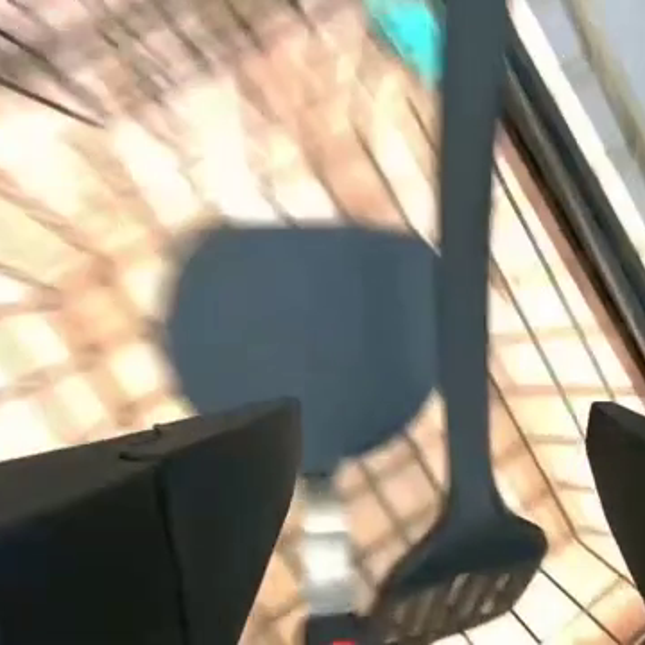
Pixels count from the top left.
Which direction, left or right, would you tug the long black utensil @ <455, 583> to get it farther from the middle of the image? Return JSON.
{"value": "right"}
Because of the long black utensil @ <455, 583>, which side of the frame is the risky lane, right or left? Return JSON.
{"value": "right"}
A caption banner slides in from one edge of the photo. From which edge, bottom or top, must it come to cover the handle @ <459, 285> before the long black utensil @ <455, 583>? Return JSON.
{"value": "top"}
